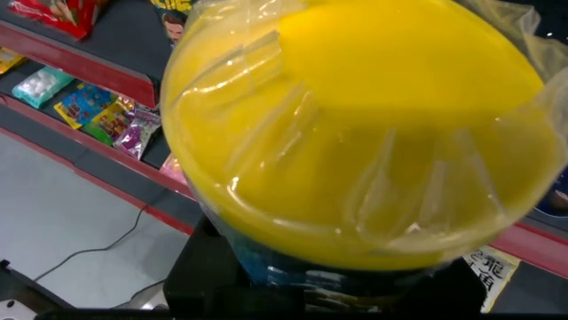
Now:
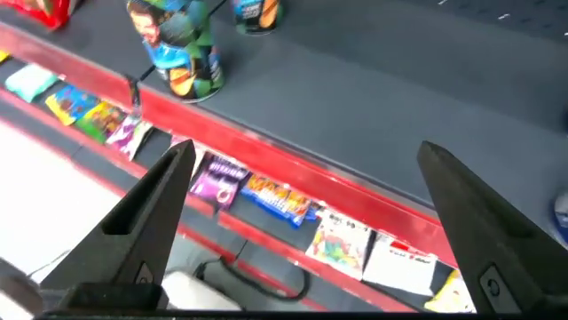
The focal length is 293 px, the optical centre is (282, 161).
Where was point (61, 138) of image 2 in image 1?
[64, 144]
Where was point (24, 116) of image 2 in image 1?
[25, 124]
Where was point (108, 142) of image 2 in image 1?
[116, 144]
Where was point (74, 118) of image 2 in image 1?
[81, 122]
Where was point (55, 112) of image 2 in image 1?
[63, 116]
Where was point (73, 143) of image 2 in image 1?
[75, 149]
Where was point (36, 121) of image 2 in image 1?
[38, 129]
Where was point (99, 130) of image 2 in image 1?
[107, 132]
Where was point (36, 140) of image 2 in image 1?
[39, 148]
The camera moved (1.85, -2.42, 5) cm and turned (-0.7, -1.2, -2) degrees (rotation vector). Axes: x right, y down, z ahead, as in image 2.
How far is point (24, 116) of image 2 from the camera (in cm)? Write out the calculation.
Match in image 1: (25, 124)
Lens distortion: small
Without the rotation = (25, 124) rotated by (0.7, 1.2, 2) degrees = (37, 112)
Parallax in x = 37 - 24 = 13 px
Pixels from centre = 37 - 282 = -245 px
Depth = (focal length * move right - pixels from centre * move ahead) / parallax = (293 * 1.85 - (-245) * 5) / 13 = (542.05 - (-1225)) / 13 = 1767.05 / 13 = 135.9 cm
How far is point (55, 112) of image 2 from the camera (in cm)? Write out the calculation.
Match in image 1: (63, 116)
Lens distortion: small
Without the rotation = (63, 116) rotated by (0.7, 1.2, 2) degrees = (74, 106)
Parallax in x = 74 - 55 = 19 px
Pixels from centre = 74 - 282 = -208 px
Depth = (focal length * move right - pixels from centre * move ahead) / parallax = (293 * 1.85 - (-208) * 5) / 19 = (542.05 - (-1040)) / 19 = 1582.05 / 19 = 83.3 cm
